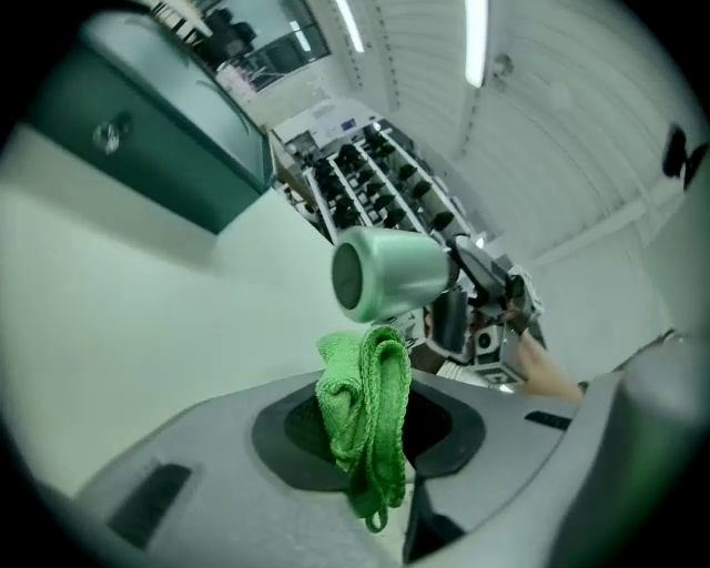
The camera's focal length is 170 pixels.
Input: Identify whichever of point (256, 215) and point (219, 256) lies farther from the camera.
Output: point (256, 215)
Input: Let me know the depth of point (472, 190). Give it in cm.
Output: 205.1
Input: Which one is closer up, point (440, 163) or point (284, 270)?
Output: point (284, 270)
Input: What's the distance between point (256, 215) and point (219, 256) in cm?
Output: 12.6
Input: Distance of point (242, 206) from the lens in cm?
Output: 12.2
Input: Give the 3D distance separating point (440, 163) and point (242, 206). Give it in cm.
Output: 332.2
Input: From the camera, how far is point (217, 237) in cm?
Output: 13.7
